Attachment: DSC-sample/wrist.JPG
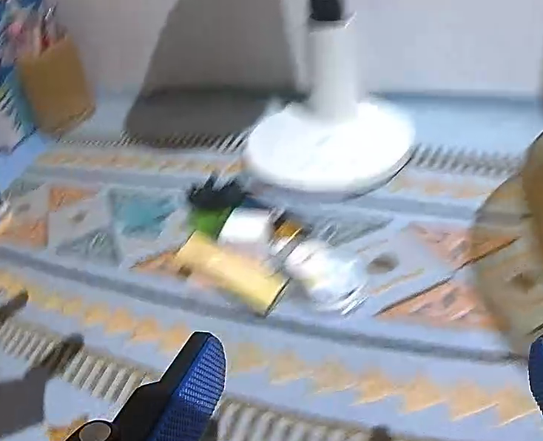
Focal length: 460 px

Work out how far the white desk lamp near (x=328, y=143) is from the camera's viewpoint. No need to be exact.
16 inches
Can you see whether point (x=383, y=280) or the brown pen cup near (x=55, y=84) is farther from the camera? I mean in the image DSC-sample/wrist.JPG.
The brown pen cup near (x=55, y=84)
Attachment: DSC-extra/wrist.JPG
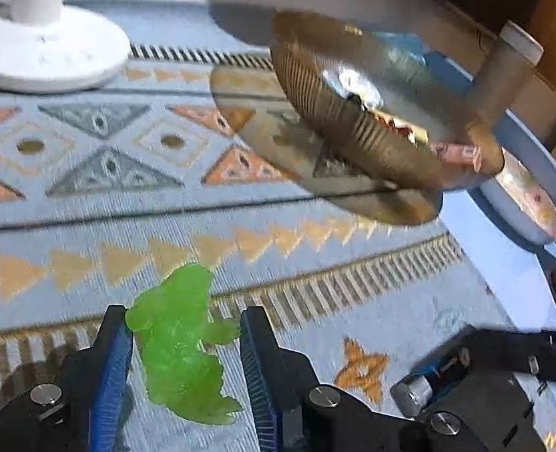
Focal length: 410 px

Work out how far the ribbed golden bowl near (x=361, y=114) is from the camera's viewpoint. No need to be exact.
11 inches
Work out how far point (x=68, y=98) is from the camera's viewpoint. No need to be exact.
10 inches
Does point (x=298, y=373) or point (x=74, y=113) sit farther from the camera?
Point (x=74, y=113)
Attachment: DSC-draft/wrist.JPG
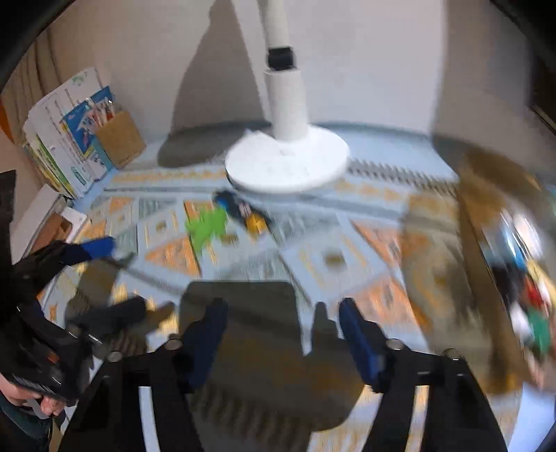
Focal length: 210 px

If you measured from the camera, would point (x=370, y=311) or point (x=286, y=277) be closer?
Point (x=370, y=311)
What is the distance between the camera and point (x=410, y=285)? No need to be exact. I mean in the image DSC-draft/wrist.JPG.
6 inches
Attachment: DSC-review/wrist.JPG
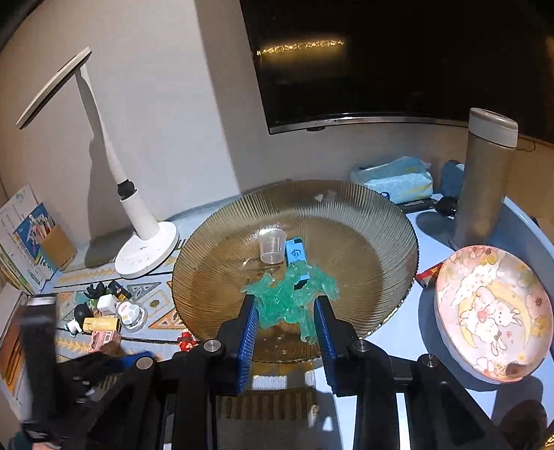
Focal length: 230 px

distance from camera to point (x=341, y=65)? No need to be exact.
9 inches
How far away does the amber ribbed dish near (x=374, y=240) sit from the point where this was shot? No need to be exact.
11 inches
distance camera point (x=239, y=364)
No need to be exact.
3 inches
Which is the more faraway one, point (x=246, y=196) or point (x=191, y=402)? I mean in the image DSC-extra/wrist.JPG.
Point (x=246, y=196)
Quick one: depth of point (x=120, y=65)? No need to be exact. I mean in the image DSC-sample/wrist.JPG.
24 inches
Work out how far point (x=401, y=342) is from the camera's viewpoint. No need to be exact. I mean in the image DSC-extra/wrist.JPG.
10 inches
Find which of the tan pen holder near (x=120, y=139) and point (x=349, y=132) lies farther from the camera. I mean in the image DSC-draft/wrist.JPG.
The tan pen holder near (x=120, y=139)
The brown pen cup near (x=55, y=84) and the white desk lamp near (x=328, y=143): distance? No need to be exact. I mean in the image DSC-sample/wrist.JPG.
16 inches
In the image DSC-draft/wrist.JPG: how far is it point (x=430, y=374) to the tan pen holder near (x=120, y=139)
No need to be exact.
22 inches
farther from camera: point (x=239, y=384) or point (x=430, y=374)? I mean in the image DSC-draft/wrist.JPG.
Point (x=239, y=384)
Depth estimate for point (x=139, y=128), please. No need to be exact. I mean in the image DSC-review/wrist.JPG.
14 inches
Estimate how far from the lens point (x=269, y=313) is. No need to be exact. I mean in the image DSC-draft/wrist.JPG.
6 inches
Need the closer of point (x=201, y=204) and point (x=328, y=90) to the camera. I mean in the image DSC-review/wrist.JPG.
Point (x=328, y=90)
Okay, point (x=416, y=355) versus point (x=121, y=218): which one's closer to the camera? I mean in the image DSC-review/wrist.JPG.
Point (x=416, y=355)
